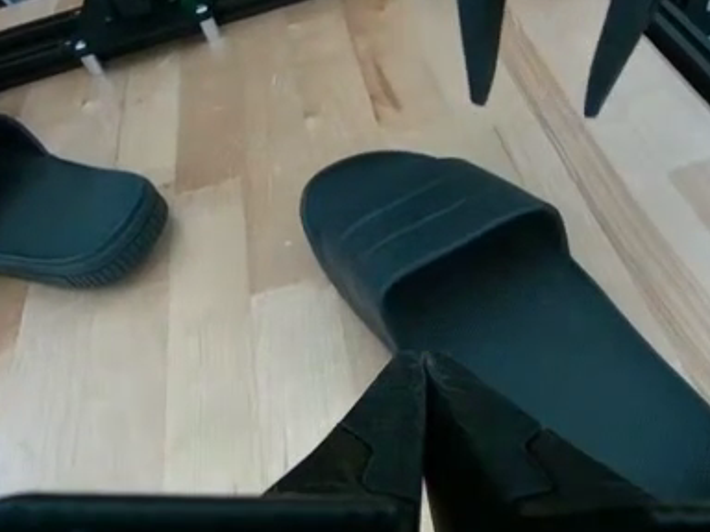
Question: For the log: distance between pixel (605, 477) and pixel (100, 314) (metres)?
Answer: Around 0.332 metres

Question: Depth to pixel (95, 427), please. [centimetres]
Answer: Around 29.8 centimetres

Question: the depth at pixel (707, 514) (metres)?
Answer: Around 0.034 metres

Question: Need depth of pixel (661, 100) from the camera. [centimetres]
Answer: Around 34.8 centimetres

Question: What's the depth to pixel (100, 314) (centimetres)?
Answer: Around 34.5 centimetres

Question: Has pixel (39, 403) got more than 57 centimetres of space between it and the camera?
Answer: Nope

